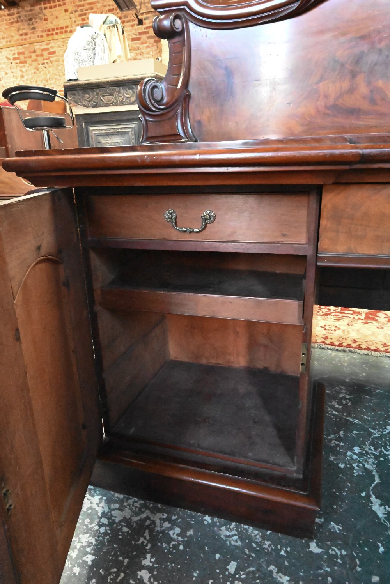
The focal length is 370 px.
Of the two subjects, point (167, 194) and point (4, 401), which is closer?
point (4, 401)

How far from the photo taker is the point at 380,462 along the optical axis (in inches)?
48.9

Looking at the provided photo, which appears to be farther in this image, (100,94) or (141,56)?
(141,56)

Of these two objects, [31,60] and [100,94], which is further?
[31,60]

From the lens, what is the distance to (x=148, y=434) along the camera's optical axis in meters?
1.22

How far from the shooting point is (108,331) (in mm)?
1161

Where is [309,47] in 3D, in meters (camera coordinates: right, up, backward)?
(0.28, 0.59, -0.91)

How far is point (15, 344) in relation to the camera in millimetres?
606

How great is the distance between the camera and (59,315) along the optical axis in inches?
34.7

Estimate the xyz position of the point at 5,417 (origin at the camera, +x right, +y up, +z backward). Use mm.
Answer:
(-292, -193, -572)

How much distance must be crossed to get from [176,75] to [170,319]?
100 cm

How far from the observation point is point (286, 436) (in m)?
1.19

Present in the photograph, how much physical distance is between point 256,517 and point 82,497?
1.58ft

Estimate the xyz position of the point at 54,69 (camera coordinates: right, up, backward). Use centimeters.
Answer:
(-231, 367, -612)

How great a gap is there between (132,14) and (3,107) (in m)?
3.69

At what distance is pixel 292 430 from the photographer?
1213 millimetres

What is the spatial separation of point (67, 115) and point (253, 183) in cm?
355

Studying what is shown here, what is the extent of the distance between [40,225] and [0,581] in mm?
614

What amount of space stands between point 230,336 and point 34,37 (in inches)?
271

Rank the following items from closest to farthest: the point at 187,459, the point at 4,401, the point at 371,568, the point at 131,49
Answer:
1. the point at 4,401
2. the point at 371,568
3. the point at 187,459
4. the point at 131,49

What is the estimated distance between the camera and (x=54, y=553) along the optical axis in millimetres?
724

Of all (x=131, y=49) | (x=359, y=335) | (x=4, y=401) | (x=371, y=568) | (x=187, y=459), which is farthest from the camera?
(x=131, y=49)

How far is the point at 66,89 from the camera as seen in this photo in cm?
229
